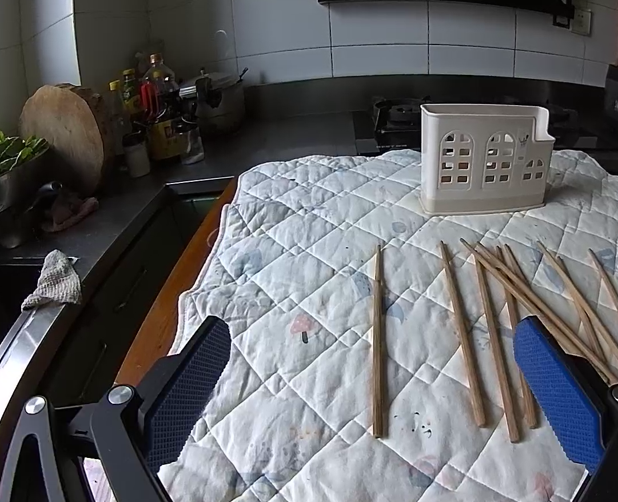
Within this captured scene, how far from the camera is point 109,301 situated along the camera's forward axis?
550mm

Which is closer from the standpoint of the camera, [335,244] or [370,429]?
[370,429]

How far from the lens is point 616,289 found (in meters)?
0.281

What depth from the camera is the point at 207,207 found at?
0.793 m

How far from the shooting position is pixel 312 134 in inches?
36.69

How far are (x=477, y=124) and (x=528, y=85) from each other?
94.3 centimetres

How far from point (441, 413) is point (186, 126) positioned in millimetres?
832

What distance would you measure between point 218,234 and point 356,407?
1.125ft

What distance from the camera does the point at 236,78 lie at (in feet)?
3.199

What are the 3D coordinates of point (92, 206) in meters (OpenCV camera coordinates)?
(-0.499, -0.086, 0.688)

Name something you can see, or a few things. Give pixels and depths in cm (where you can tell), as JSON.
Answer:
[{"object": "round wooden board", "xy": [66, 136]}, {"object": "dark kitchen counter", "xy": [277, 136], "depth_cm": 95.9}, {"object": "white utensil holder", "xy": [486, 159], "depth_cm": 40.8}, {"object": "quilted cloth", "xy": [311, 479], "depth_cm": 20.7}]

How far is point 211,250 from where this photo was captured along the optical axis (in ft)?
1.587

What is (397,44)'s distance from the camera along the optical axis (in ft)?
3.303

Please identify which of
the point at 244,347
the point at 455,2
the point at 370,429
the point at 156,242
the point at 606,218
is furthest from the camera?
the point at 455,2

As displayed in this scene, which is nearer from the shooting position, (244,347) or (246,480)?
(246,480)

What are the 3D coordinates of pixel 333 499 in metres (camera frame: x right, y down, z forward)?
(0.007, 0.166, 0.193)

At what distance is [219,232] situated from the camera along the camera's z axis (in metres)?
0.501

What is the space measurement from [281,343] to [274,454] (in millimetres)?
111
